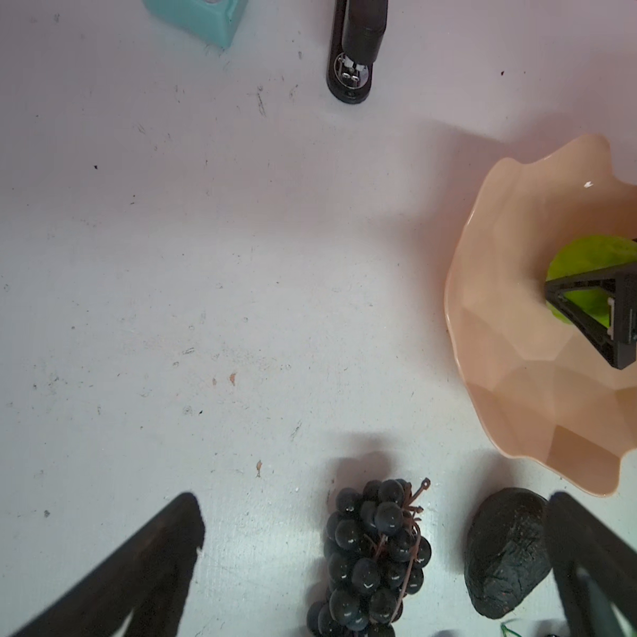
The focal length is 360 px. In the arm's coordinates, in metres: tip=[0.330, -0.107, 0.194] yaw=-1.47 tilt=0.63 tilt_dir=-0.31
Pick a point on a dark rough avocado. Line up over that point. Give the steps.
Dark rough avocado: at (505, 551)
Where the gripper would land: (299, 413)
Error right in the image ≈ 0.142 m
Error up in the image ≈ -0.092 m
Image right, in the arm's axes = (cos(yaw), sin(yaw)) = (cos(-1.47), sin(-1.47)) = (0.101, -0.995)
Image up, in the arm's axes = (-sin(yaw), cos(yaw)) = (0.995, 0.101)
Move = error right × image right + error up × image up = 0.142 × (0.101, -0.995) + (-0.092) × (0.995, 0.101) = (-0.077, -0.151) m
Target = tip + move = (0.330, -0.107) + (-0.077, -0.151) = (0.253, -0.258) m
Length of the move = √((-0.077)² + (-0.151)²) = 0.169 m
Lined up before moving (within 0.02 m)? 0.169 ≥ 0.02, so no
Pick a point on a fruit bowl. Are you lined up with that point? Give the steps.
Fruit bowl: at (568, 412)
Where the gripper would land: (299, 413)
Error right in the image ≈ 0.226 m
Error up in the image ≈ -0.006 m
Image right, in the arm's axes = (cos(yaw), sin(yaw)) = (cos(-1.47), sin(-1.47)) = (0.101, -0.995)
Image up, in the arm's axes = (-sin(yaw), cos(yaw)) = (0.995, 0.101)
Move = error right × image right + error up × image up = 0.226 × (0.101, -0.995) + (-0.006) × (0.995, 0.101) = (0.017, -0.225) m
Target = tip + move = (0.330, -0.107) + (0.017, -0.225) = (0.347, -0.332) m
Length of the move = √(0.017² + (-0.225)²) = 0.226 m
Lined up (within 0.02 m)? 0.226 ≥ 0.02, so no
